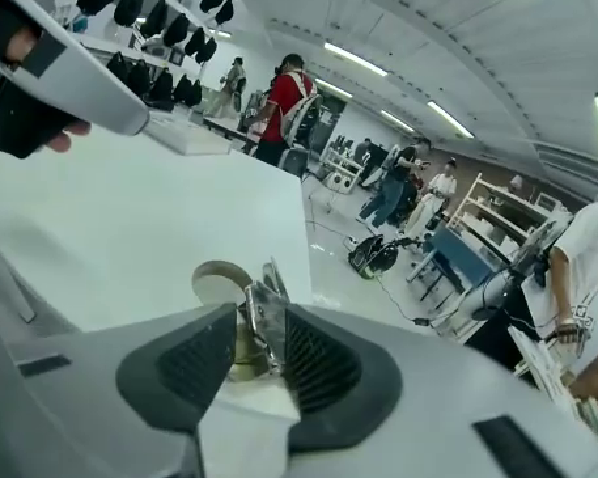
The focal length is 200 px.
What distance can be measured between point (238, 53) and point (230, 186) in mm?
5406

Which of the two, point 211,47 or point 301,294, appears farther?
point 211,47

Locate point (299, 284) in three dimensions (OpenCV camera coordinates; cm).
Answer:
(0.1, 5.5, 24.2)

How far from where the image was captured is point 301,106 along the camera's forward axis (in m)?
1.23

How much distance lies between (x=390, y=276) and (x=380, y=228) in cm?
164.3

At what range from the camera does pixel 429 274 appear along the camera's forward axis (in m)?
2.75

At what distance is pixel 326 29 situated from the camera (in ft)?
8.06

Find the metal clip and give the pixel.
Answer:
(261, 328)

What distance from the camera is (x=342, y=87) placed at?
414.4 cm

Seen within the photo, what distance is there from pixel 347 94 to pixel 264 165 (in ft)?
16.77

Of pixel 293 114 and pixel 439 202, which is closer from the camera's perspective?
pixel 293 114

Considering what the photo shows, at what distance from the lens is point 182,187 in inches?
10.32

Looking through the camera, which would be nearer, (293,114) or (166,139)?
(166,139)

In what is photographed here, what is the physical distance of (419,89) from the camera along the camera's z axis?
3.26m

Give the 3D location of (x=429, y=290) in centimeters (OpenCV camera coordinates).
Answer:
(149.2, 60.6, 213.4)

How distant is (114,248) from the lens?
13.5 cm

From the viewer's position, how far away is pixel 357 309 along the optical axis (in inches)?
62.33

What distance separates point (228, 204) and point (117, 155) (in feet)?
0.73
